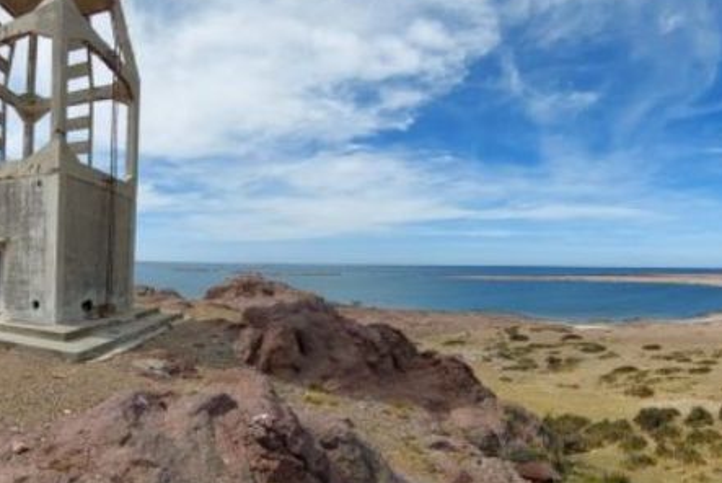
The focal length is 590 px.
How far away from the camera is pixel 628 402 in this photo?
22.0 metres

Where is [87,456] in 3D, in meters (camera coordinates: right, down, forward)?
(-2.97, 2.31, 6.19)

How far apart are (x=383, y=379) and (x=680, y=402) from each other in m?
11.6

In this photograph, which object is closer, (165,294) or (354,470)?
(354,470)

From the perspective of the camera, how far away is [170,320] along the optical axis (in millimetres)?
20308

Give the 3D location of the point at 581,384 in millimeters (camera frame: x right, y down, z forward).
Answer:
(9983, 6542, 27590)

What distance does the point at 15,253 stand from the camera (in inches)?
612

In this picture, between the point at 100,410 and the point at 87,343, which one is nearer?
the point at 100,410

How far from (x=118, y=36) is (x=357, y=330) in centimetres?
1249

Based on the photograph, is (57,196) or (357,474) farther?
(57,196)

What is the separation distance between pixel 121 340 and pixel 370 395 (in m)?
6.96

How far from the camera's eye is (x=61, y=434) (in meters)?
6.63

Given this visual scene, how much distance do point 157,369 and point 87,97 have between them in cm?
1062

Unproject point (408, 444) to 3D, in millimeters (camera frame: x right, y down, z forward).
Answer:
(916, 4100, 11959)

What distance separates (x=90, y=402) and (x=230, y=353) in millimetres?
6087

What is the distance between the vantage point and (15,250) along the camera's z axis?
15549mm

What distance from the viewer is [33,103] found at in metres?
20.9

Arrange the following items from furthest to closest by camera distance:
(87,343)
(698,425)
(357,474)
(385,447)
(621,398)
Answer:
(621,398) > (698,425) > (87,343) > (385,447) > (357,474)

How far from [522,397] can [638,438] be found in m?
6.66

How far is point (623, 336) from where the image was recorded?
4654cm

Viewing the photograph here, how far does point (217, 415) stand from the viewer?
7174mm

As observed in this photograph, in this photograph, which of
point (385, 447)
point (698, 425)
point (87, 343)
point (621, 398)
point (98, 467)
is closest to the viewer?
point (98, 467)

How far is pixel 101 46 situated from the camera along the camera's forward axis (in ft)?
58.5
